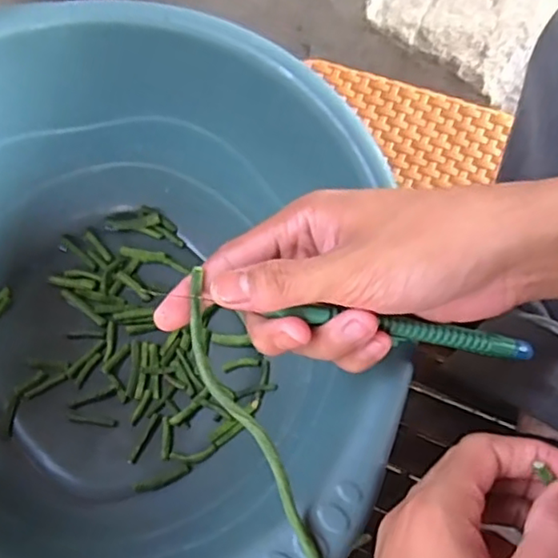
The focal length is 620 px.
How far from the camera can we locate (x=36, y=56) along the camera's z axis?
389 millimetres

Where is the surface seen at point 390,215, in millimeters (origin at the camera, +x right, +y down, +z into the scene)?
(42, -22, 262)

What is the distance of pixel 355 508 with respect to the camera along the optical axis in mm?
281

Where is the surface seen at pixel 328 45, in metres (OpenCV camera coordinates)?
(0.063, -0.337, 1.016)

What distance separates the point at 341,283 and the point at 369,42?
799mm

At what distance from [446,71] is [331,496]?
79.4cm

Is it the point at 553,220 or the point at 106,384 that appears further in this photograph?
the point at 106,384

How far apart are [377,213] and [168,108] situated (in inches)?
8.78

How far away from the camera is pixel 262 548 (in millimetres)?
273

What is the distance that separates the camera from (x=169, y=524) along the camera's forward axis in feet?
1.207

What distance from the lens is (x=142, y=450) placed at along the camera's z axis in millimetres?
423

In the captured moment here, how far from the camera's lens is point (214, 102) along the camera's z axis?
1.372 feet

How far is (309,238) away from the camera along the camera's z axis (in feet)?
0.917

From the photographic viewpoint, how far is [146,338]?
0.457 meters

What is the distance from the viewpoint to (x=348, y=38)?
0.986 metres

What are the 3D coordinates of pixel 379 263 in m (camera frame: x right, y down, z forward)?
(0.037, -0.003, 0.254)

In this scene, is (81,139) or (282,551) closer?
(282,551)

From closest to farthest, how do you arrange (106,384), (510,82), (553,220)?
1. (553,220)
2. (106,384)
3. (510,82)

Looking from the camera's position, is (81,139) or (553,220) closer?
(553,220)

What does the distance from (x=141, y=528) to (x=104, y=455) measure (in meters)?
0.070

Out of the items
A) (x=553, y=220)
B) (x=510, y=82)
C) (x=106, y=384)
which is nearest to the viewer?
(x=553, y=220)

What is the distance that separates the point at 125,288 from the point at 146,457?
0.131 meters

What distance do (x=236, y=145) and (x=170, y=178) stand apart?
0.237ft
